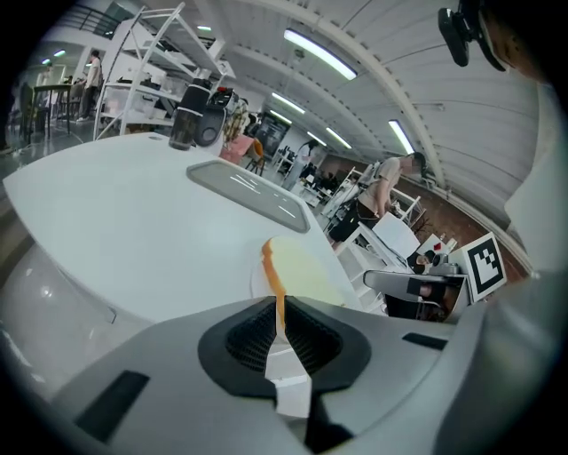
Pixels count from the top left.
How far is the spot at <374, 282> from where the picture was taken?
0.150 meters.
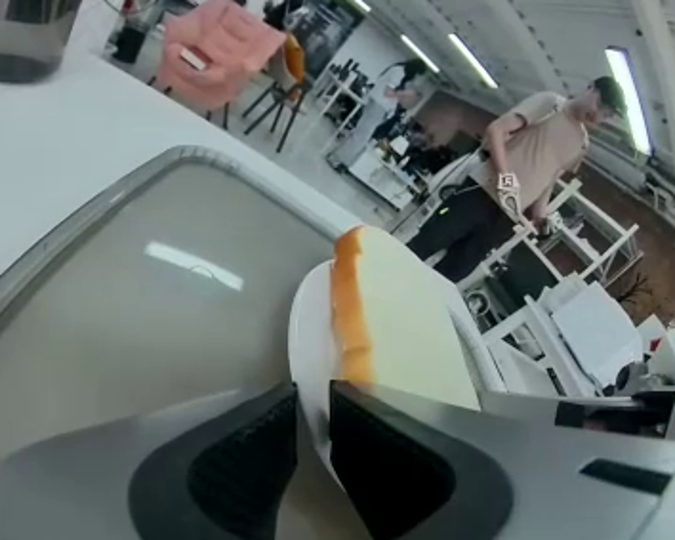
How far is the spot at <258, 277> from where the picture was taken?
0.164 meters.
